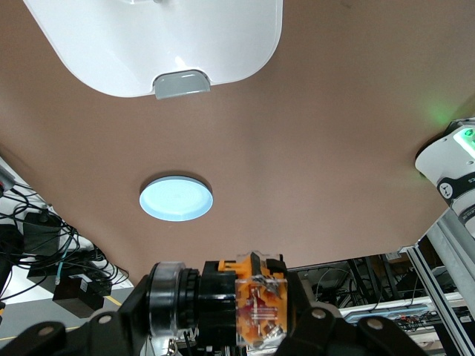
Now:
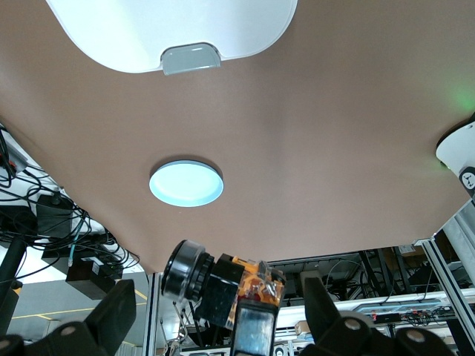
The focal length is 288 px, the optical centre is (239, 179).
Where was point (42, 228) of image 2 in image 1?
[29, 247]
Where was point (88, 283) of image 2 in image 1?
[76, 301]
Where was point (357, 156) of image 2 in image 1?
[341, 169]
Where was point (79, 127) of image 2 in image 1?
[69, 145]
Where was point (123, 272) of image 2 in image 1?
[112, 288]
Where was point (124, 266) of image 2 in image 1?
[113, 282]
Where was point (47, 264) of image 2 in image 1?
[33, 283]
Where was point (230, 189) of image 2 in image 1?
[219, 203]
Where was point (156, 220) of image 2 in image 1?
[146, 235]
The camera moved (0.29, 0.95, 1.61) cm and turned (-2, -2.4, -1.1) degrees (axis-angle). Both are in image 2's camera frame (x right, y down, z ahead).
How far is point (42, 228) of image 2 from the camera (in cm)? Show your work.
Same point in image 1: (29, 247)
Lens distortion: small
With the camera's turn undone = (29, 247) rotated by (2, 2.4, 1.1) degrees = (47, 231)
Disparity in x = 47 - 42 = 5 px, too small to triangulate
Depth ≈ 83.2 cm
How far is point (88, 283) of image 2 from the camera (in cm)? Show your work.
Same point in image 1: (76, 301)
Lens distortion: small
With the camera's turn undone = (76, 301) rotated by (2, 2.4, 1.1) degrees = (92, 284)
Disparity in x = 92 - 88 = 4 px, too small to triangulate
Depth ≈ 97.5 cm
